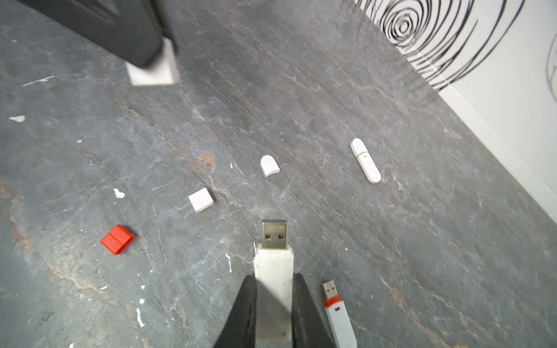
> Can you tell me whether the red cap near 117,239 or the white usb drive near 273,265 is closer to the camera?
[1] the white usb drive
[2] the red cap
1
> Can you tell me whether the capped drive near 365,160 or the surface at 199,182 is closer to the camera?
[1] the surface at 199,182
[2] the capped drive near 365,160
1
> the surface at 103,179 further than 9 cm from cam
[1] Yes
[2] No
1
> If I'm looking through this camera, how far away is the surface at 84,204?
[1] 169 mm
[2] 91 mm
1
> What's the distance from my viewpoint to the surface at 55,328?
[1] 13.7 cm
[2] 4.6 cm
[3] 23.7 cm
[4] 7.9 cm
1
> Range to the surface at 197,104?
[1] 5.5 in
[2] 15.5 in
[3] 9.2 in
3
